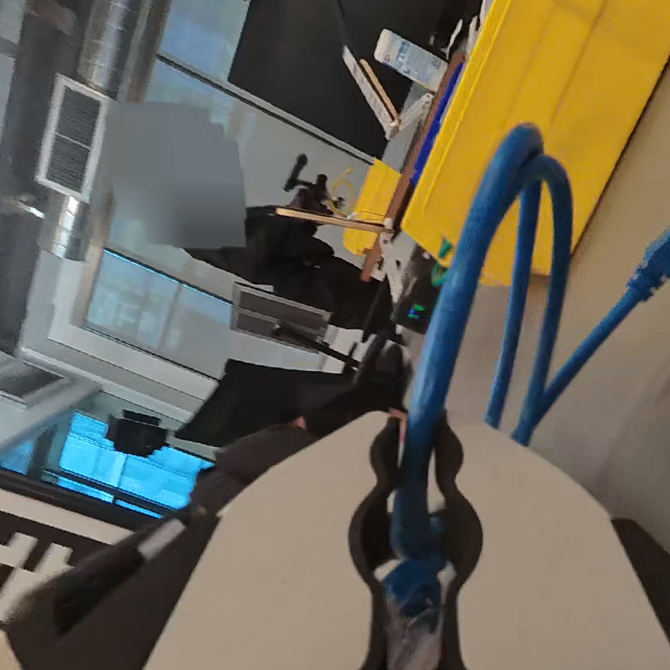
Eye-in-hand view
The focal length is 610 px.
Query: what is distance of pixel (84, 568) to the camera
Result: 8.6 inches or so.
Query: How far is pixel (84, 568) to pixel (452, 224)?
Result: Roughly 11.1 inches in a straight line.
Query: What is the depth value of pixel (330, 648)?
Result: It's 2.7 inches away.
